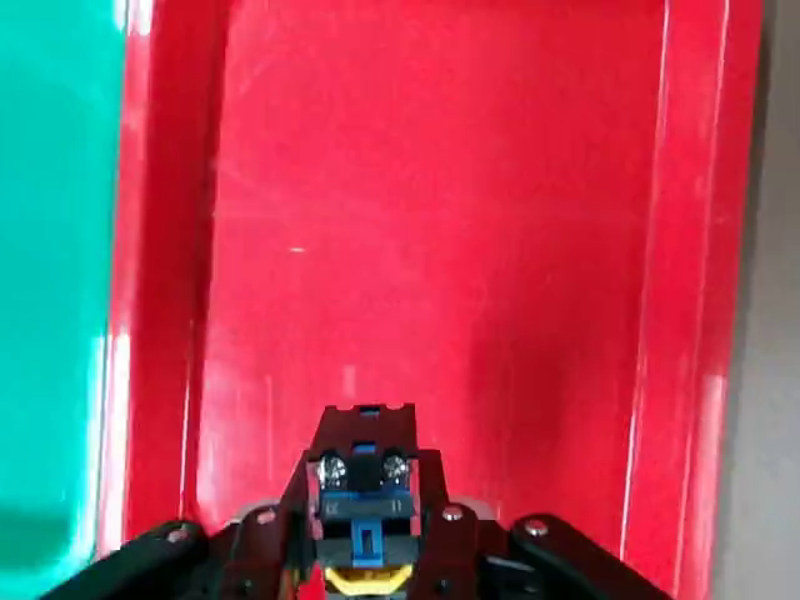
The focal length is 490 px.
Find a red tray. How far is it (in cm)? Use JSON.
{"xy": [463, 209], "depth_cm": 22.8}
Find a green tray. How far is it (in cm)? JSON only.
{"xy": [63, 49], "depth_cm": 24.4}
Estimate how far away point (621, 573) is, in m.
0.088
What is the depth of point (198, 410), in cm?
23.9
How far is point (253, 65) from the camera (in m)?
0.236
